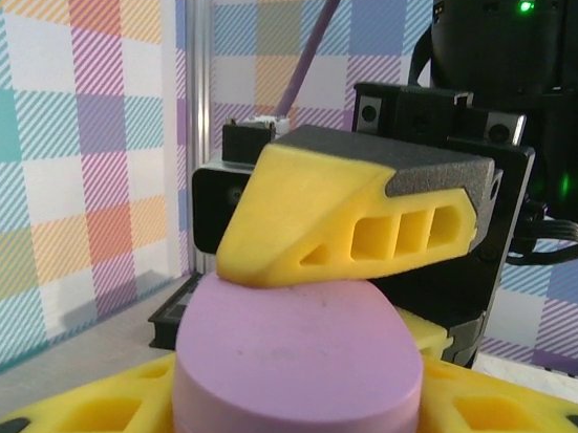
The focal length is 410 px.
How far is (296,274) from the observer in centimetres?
8.1

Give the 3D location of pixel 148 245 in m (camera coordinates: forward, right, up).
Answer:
(0.770, -0.262, -0.055)

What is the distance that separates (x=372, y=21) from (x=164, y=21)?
0.360 m

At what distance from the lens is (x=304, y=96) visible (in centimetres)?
73.1

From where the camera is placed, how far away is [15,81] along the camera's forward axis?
0.513 meters

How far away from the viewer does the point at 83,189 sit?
2.043 feet

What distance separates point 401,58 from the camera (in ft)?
2.131

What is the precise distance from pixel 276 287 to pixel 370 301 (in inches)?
0.74

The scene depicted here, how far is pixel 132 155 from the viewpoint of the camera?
704 millimetres

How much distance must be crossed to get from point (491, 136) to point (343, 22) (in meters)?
0.622

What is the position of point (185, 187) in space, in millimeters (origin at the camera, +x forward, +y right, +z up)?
(844, -212, 60)

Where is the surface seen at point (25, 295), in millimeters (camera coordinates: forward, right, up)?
(561, -360, -108)

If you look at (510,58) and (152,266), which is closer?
(510,58)

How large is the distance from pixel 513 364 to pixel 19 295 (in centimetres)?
69.4

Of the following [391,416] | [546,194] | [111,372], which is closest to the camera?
[391,416]

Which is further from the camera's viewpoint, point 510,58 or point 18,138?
point 18,138

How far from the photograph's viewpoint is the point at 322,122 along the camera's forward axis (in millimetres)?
727

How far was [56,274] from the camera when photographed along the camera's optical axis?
601mm

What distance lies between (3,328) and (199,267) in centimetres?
39.5

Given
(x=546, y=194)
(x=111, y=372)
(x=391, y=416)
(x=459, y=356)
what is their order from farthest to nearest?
(x=111, y=372)
(x=546, y=194)
(x=459, y=356)
(x=391, y=416)

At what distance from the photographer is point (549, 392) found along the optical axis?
52.1 cm

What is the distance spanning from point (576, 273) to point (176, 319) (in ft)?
1.933

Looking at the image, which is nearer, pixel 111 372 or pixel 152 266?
pixel 111 372
